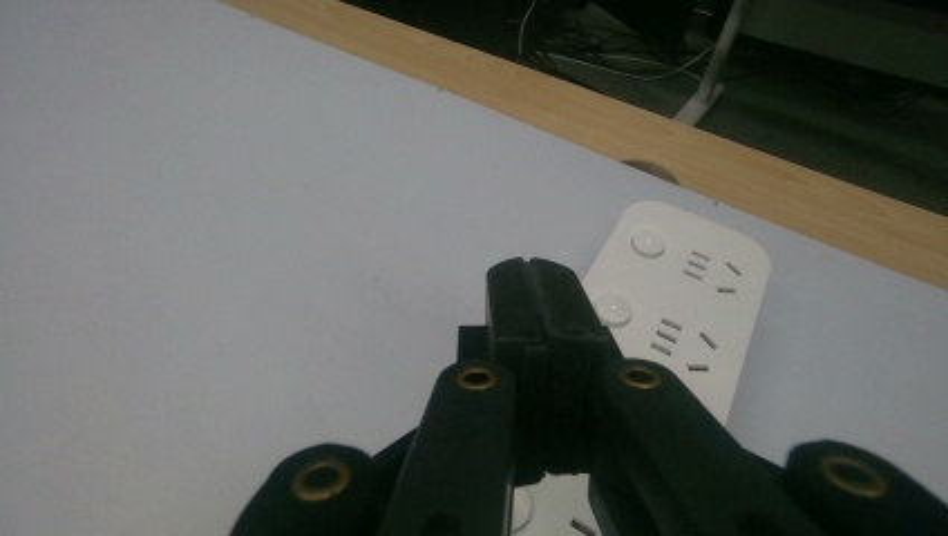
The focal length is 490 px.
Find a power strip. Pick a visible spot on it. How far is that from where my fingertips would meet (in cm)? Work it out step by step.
Where the fingertips would meet: pixel (511, 296), depth ≈ 11.2 cm
Power strip: pixel (680, 273), depth ≈ 19.7 cm
Forward = object depth - fingertip depth = 19.7 - 11.2 = 8.5 cm
Right of the fingertips ≈ 7.6 cm
Down from the fingertips ≈ -0.4 cm
Total distance = √(forward² + right² + down²) = √(8.5² + 7.6² + (-0.4)²) = 11.4 cm
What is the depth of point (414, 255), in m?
0.241
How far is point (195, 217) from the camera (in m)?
0.256
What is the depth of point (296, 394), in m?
0.195
